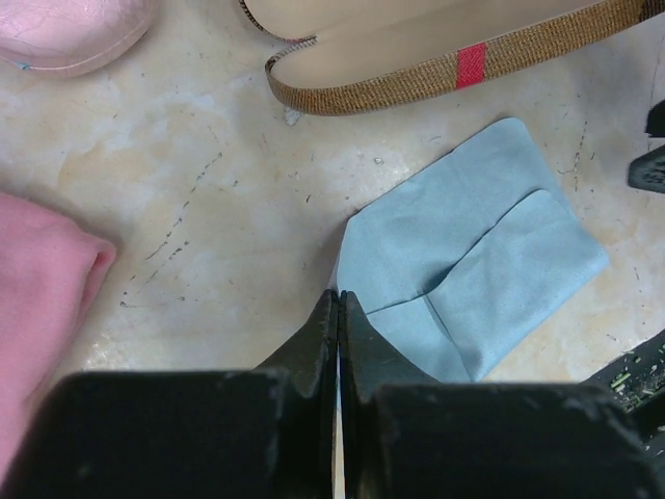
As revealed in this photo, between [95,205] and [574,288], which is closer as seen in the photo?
[95,205]

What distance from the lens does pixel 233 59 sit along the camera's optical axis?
15.5 cm

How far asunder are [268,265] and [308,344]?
0.069 m

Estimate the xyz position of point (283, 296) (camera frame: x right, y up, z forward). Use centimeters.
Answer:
(-2.2, -1.8, 16.1)

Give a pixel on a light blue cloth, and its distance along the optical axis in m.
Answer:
(468, 251), 0.174 m

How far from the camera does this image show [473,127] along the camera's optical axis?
174mm

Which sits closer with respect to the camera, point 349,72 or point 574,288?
point 349,72

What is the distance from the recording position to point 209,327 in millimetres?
156

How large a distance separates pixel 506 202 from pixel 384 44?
84 mm

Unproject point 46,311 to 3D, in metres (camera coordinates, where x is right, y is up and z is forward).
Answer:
(-0.092, -0.019, 0.126)

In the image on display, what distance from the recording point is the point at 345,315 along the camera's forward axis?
0.388 feet

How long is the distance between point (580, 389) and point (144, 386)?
0.118 feet

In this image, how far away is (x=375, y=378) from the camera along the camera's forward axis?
0.245 feet

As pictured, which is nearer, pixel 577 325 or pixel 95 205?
pixel 95 205

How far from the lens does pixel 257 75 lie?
0.515 ft

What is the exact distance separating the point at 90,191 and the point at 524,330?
18.0 centimetres

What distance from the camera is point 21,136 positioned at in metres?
0.142

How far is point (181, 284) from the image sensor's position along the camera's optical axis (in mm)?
154
